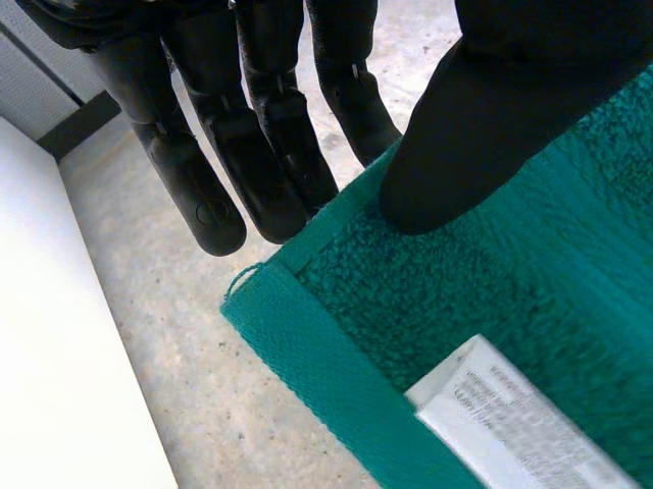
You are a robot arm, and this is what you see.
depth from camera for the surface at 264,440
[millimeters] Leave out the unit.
524
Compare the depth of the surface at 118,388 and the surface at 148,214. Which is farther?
surface at 148,214
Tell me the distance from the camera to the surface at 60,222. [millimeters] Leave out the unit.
845
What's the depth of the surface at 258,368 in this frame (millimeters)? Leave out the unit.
585
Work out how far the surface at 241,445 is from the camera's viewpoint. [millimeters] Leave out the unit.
531
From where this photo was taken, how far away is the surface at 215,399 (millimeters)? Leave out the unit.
580
